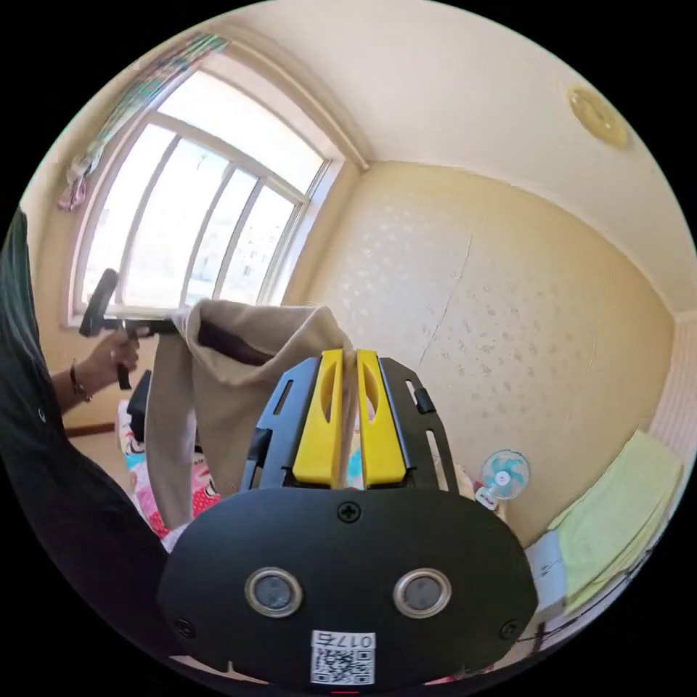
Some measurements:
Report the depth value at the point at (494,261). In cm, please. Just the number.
126.5
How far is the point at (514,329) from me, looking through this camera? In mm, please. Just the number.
1240
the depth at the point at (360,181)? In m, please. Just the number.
1.822
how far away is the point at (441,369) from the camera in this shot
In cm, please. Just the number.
157.9
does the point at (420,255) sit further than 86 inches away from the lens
no
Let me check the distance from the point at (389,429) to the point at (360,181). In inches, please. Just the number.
105.6
